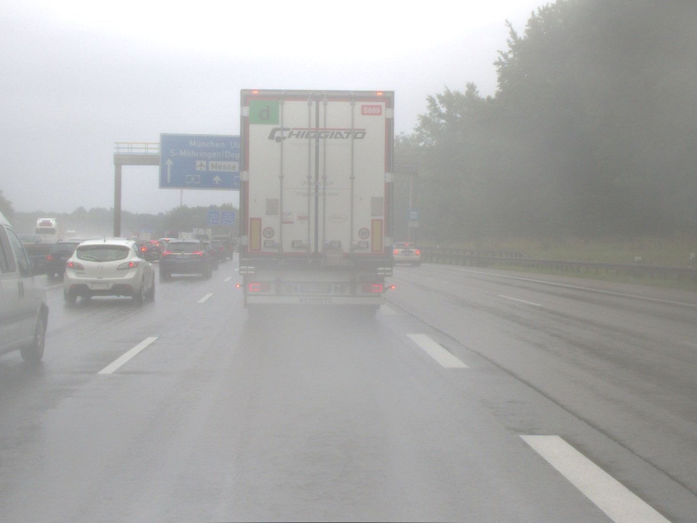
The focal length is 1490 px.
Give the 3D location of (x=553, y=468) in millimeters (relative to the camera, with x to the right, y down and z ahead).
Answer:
(1358, 1358, 9896)

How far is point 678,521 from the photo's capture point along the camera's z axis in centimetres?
790

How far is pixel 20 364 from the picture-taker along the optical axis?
545 inches

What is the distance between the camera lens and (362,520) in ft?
81.1

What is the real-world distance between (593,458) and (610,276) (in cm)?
5548

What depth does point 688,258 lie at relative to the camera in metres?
61.1

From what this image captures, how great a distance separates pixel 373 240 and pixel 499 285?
223cm

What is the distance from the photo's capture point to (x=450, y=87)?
2497 centimetres

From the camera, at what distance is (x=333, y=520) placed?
81.4 feet

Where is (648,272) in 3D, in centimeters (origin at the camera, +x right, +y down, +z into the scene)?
(1249, 46, 6231)

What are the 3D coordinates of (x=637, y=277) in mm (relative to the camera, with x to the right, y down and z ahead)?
(11778, 634, 60907)

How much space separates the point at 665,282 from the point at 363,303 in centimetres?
3327

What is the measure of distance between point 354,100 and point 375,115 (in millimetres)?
438

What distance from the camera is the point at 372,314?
25.0 metres

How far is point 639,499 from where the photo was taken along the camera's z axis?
874 centimetres

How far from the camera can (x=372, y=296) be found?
82.5 ft

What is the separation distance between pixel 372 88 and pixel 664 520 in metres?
17.4

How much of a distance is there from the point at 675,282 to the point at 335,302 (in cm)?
3257
